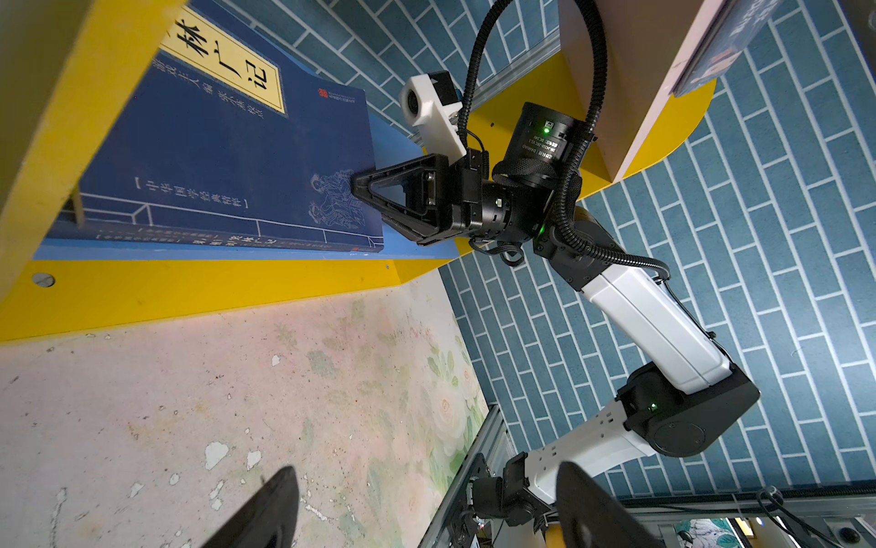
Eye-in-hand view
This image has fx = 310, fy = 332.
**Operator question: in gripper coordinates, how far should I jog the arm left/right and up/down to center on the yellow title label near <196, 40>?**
12.0 cm left / 13.0 cm up

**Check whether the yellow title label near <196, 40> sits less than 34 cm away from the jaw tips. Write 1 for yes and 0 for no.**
1

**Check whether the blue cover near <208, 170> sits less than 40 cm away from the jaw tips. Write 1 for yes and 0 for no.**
1

